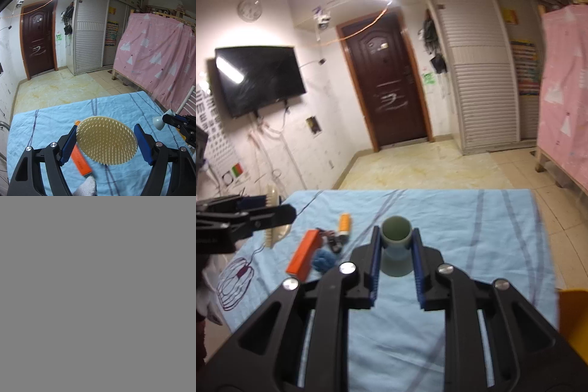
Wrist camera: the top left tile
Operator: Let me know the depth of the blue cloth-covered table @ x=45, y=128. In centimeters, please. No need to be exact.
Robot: 23cm
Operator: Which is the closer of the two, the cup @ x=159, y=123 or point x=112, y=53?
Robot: The cup @ x=159, y=123
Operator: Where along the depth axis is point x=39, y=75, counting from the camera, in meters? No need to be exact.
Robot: 2.08m
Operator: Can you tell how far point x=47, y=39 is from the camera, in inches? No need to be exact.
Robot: 68in
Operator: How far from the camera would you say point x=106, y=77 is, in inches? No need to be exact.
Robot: 81in
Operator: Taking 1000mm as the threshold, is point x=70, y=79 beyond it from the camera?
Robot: Yes
